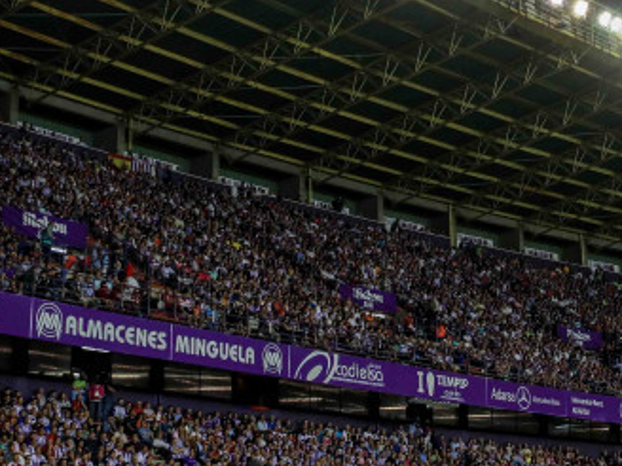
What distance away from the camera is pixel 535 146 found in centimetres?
4942

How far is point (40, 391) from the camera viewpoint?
32.8m

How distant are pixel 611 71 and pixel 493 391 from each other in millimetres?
11625

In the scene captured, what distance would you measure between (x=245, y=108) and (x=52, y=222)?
10.1 metres

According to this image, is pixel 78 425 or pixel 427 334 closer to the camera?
pixel 78 425

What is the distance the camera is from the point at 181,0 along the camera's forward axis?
35289 mm

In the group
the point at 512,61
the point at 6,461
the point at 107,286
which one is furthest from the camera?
the point at 512,61

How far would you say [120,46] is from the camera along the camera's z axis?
3878cm

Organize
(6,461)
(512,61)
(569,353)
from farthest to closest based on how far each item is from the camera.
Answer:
(569,353), (512,61), (6,461)

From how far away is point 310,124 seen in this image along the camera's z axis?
4472 centimetres

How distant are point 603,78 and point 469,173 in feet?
30.8

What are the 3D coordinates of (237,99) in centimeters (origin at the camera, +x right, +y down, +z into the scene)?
(-244, -457, 4366)

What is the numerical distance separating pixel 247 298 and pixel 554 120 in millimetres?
14521

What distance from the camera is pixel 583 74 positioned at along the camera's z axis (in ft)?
141

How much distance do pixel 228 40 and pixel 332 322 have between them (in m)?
9.46

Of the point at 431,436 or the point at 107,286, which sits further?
the point at 431,436

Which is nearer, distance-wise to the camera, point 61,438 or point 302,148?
point 61,438

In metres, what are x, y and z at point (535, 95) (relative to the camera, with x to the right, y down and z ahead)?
(8.07, -4.94, 44.87)

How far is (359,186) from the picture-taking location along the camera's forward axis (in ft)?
168

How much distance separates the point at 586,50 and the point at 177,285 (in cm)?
1500

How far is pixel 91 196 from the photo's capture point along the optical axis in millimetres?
38945

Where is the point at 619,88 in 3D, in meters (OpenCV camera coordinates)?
(10.81, -5.10, 43.53)

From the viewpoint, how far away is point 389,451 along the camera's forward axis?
1557 inches
